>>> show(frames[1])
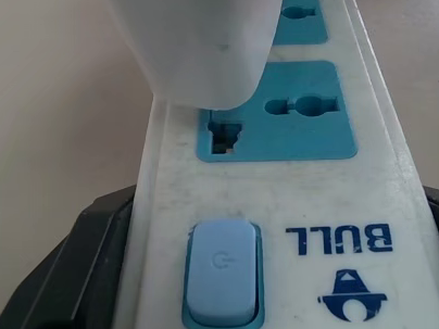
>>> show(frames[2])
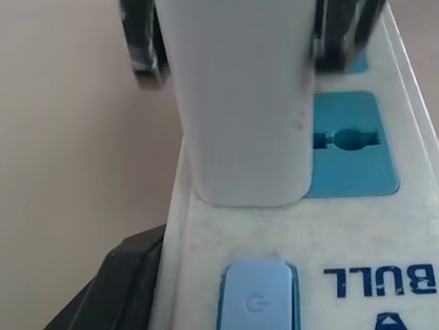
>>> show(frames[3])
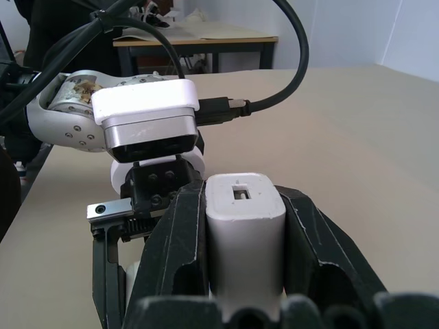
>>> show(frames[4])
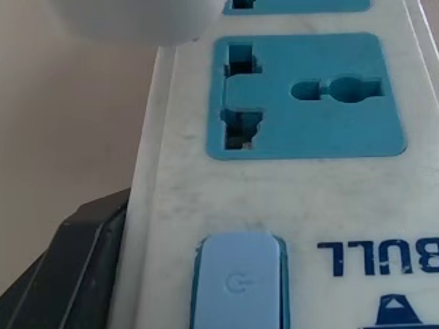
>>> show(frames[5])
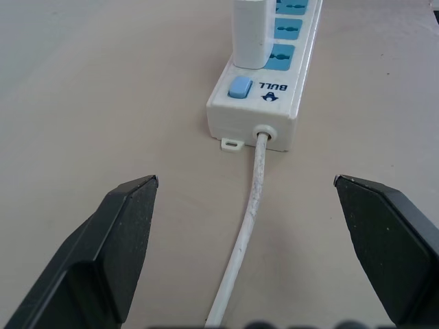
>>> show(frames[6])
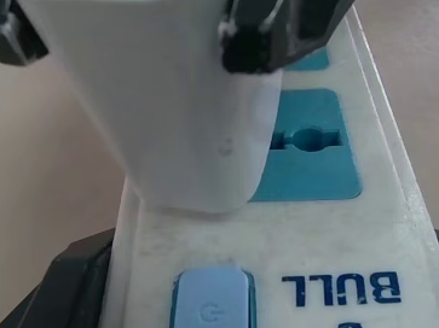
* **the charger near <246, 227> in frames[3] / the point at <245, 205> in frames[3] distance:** 7 millimeters.
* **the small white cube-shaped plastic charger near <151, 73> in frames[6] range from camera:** 56 millimeters.
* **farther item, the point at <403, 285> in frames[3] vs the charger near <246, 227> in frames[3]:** The point at <403, 285> in frames[3].
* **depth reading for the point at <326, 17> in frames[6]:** 63 millimeters.
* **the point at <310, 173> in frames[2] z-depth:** 89 millimeters.
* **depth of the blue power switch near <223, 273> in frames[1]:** 68 millimeters.
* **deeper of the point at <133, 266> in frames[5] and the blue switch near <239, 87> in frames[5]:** The blue switch near <239, 87> in frames[5].
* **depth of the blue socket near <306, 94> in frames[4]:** 98 millimeters.
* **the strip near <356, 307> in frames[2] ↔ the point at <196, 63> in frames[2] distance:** 46 millimeters.
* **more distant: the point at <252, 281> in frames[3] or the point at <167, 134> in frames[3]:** The point at <167, 134> in frames[3].
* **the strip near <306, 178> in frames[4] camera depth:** 83 millimeters.
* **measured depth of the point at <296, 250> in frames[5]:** 136 millimeters.
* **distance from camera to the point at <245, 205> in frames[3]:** 74 millimeters.
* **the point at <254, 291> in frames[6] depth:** 77 millimeters.
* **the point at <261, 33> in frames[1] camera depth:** 81 millimeters.
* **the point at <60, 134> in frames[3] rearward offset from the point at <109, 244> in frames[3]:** 66 millimeters.
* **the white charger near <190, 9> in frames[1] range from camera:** 66 millimeters.
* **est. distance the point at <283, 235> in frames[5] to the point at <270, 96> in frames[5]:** 82 millimeters.
